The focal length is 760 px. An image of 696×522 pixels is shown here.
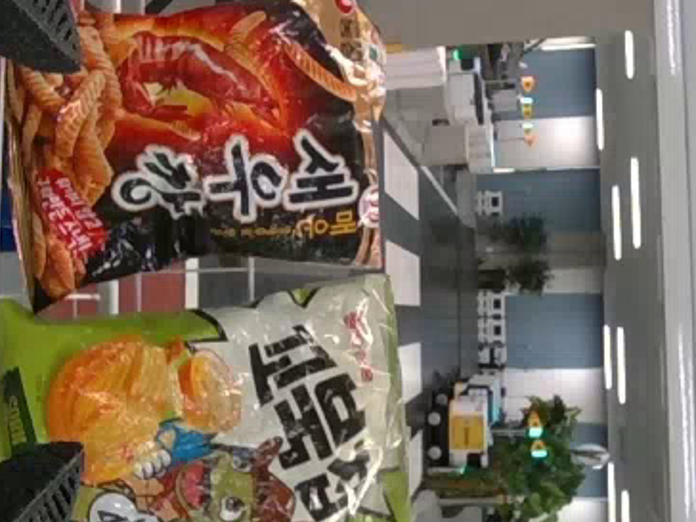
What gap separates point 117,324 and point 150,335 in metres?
0.02

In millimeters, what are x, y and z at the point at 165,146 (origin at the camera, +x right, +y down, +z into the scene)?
(-96, -61, 400)

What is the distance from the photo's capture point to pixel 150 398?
15.57 inches

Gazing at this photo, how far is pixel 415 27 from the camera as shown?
7.425ft

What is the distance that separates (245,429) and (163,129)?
0.17 meters

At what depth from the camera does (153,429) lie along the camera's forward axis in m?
0.39

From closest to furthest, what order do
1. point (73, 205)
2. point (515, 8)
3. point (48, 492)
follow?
point (48, 492) < point (73, 205) < point (515, 8)

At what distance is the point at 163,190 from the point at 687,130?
0.940ft

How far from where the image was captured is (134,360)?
39.7 cm

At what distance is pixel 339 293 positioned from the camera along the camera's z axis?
1.502 ft

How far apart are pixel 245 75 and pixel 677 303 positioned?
0.871 feet

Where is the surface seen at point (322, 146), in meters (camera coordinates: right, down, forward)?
(-0.014, -0.064, 0.417)

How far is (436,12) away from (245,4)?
1856 mm

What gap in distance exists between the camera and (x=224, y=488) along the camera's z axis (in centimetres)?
39.9

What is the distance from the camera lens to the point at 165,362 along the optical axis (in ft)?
1.32

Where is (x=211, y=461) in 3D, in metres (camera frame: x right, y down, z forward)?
(-0.072, 0.106, 0.399)

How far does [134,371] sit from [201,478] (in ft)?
0.22

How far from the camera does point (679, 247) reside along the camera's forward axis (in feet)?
1.33

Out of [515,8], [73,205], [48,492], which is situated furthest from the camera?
[515,8]

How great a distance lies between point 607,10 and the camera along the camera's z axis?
2103 millimetres

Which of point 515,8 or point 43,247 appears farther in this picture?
point 515,8

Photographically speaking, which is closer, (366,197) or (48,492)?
(48,492)

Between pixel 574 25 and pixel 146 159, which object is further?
pixel 574 25
